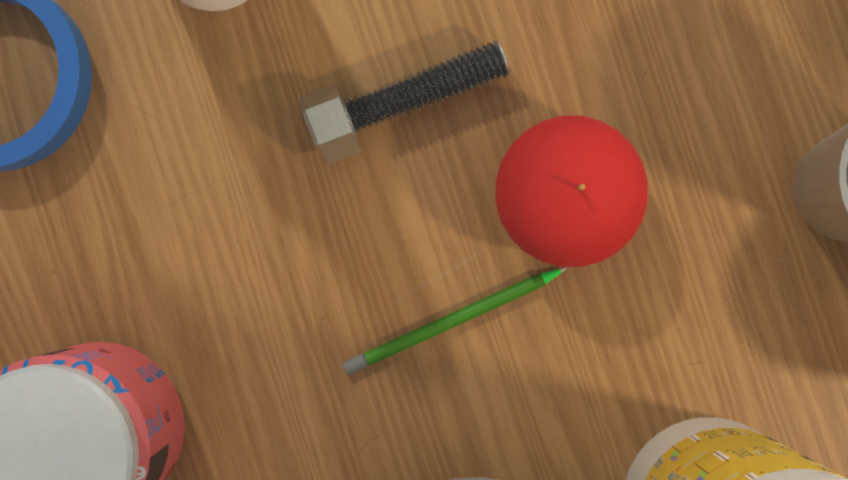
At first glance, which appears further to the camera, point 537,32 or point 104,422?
point 537,32

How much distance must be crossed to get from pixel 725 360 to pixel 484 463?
0.132 metres

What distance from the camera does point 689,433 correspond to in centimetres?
61.4

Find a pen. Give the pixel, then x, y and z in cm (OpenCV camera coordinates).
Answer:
(449, 321), at (1.3, 4.1, 64.1)

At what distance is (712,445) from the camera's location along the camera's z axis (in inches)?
22.49

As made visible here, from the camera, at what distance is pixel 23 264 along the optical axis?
2.124 feet

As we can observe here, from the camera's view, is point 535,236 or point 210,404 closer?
point 535,236

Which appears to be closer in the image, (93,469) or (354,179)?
(93,469)

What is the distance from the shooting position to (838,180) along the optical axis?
1.787ft

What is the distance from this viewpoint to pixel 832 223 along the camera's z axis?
58.5 cm

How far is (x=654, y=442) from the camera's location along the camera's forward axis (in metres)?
0.638

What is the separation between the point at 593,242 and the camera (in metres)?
0.590

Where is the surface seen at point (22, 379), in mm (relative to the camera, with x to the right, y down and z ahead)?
(-169, 59, 539)

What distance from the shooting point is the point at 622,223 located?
59.1 centimetres

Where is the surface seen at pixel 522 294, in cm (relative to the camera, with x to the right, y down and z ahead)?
(4.9, 2.7, 64.2)

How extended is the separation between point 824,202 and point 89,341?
0.363 metres

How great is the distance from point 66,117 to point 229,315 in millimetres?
126

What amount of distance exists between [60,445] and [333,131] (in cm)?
19.3
